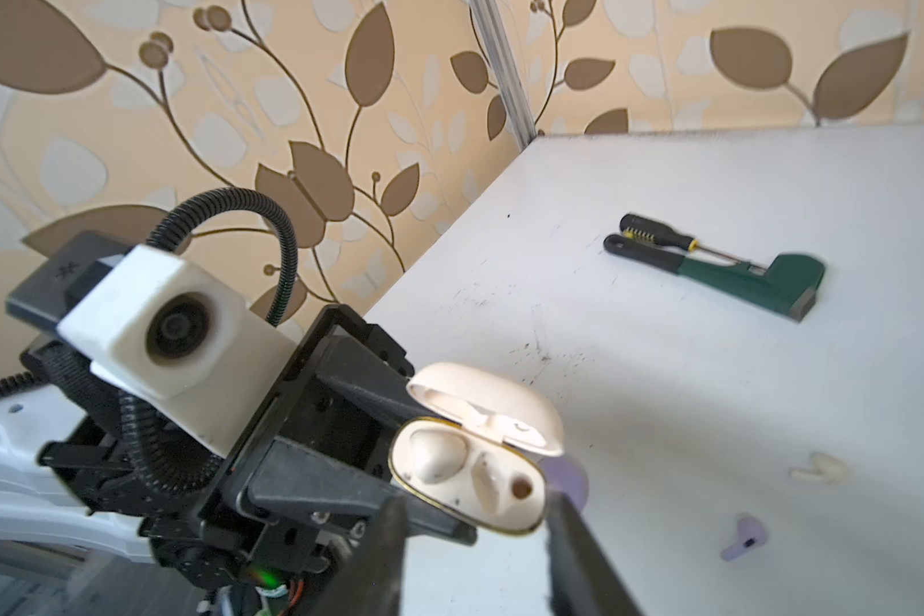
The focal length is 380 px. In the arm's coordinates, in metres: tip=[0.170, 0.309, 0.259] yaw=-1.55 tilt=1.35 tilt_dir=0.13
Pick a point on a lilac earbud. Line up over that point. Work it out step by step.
Lilac earbud: pixel (747, 537)
Going straight down, the gripper lands at: (505, 548)
Error right in the picture ≈ 0.088 m
Error up in the picture ≈ 0.062 m
Picture right, in the arm's axes = (cos(yaw), sin(yaw)) = (cos(-1.55), sin(-1.55)) = (0.021, -1.000)
Picture up, in the arm's axes = (-sin(yaw), cos(yaw)) = (1.000, 0.021)
Move = error right · picture right + error up · picture up = 0.088 · (0.021, -1.000) + 0.062 · (1.000, 0.021) = (0.064, -0.087) m
New position = tip + move = (0.170, 0.309) + (0.064, -0.087) = (0.234, 0.222) m
Length of the move = √(0.064² + (-0.087)²) = 0.108 m
Lined up already (within 0.02 m)? 0.108 ≥ 0.02, so no
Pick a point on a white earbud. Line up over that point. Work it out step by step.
White earbud: pixel (815, 468)
Going straight down, the gripper lands at: (505, 548)
Error right in the picture ≈ 0.148 m
Error up in the picture ≈ 0.095 m
Picture right, in the arm's axes = (cos(yaw), sin(yaw)) = (cos(-1.55), sin(-1.55)) = (0.021, -1.000)
Picture up, in the arm's axes = (-sin(yaw), cos(yaw)) = (1.000, 0.021)
Move = error right · picture right + error up · picture up = 0.148 · (0.021, -1.000) + 0.095 · (1.000, 0.021) = (0.098, -0.146) m
New position = tip + move = (0.170, 0.309) + (0.098, -0.146) = (0.268, 0.163) m
Length of the move = √(0.098² + (-0.146)²) = 0.176 m
Lined up already (within 0.02 m)? 0.176 ≥ 0.02, so no
